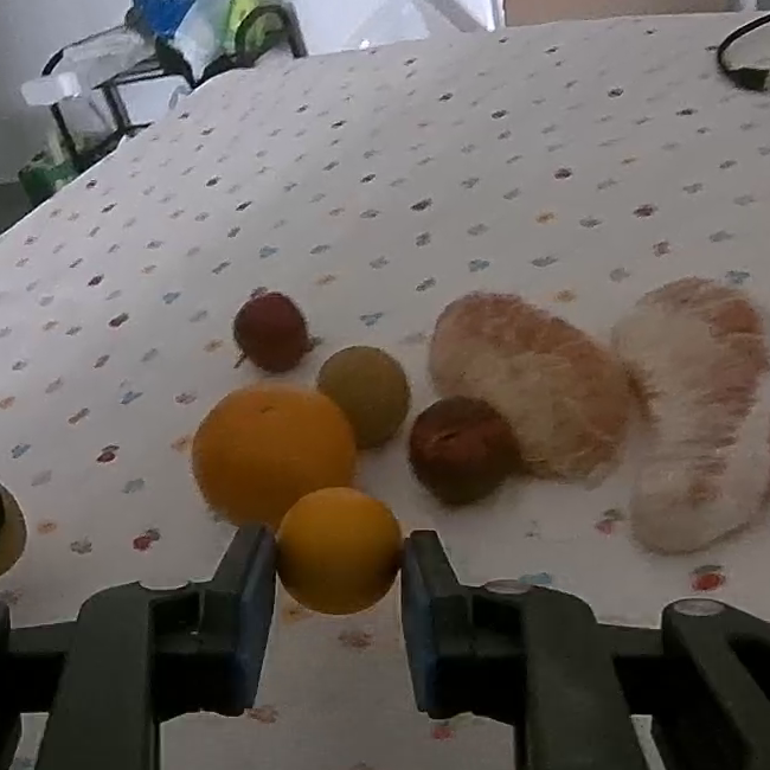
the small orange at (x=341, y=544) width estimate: 1.8 centimetres
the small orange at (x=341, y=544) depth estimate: 12.3 centimetres
